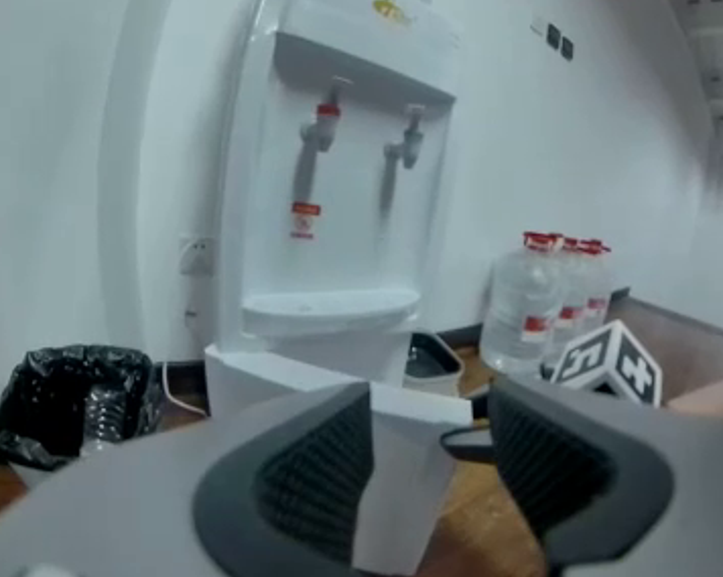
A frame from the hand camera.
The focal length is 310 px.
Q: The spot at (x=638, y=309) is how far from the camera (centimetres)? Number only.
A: 173.1
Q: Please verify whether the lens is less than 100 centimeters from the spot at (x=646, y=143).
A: no
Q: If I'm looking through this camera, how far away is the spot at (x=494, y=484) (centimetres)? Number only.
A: 58.1
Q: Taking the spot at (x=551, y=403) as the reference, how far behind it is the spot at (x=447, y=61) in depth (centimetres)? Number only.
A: 22.7
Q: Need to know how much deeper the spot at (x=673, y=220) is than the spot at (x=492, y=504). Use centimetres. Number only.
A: 154.6
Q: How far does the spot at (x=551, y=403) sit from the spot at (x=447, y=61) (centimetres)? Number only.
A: 39.9
